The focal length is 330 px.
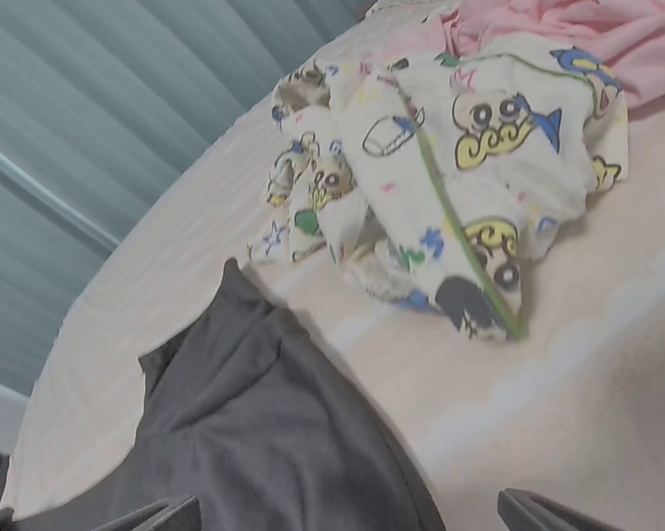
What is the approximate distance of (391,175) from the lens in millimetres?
144

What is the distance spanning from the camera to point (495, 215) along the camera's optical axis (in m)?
0.110

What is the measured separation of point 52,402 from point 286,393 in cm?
77.1

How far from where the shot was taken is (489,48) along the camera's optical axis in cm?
15.8

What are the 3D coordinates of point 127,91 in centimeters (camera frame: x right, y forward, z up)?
(-78.5, 112.1, 71.4)

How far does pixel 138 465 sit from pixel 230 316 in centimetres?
14.1

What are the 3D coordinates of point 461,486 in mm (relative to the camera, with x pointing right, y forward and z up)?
(47, 95, -78)

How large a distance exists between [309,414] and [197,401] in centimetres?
9.8

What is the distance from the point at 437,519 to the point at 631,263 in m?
0.129

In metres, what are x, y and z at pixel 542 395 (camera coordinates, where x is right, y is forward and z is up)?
(0.078, 0.100, -0.044)

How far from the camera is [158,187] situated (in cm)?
136.3

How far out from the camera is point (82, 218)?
1302mm

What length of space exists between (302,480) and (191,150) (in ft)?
4.783

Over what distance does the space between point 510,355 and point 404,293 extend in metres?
0.052

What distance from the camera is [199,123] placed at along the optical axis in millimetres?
1276

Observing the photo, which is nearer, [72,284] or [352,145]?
[352,145]

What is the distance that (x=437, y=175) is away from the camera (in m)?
0.134

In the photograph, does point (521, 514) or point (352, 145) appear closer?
point (521, 514)

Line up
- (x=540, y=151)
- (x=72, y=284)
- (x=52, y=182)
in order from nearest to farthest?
(x=540, y=151) < (x=52, y=182) < (x=72, y=284)

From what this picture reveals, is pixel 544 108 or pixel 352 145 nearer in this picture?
pixel 544 108

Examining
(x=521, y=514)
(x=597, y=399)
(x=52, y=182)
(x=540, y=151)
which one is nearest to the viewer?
(x=521, y=514)

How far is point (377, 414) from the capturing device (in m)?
0.129

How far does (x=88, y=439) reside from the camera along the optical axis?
1.036ft
